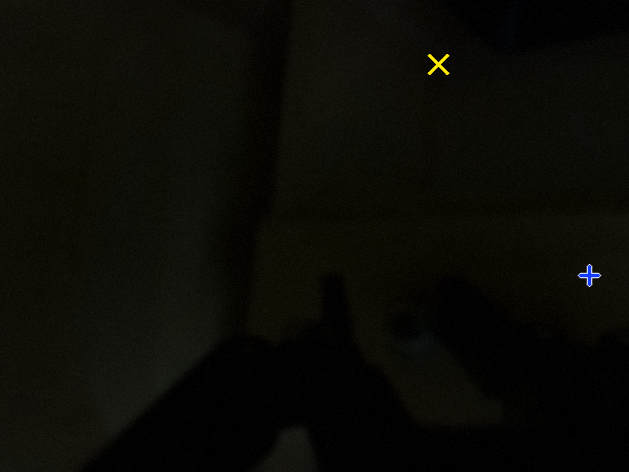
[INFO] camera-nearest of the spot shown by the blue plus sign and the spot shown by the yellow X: The spot shown by the blue plus sign
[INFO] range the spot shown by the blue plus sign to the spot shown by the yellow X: 9.7 in
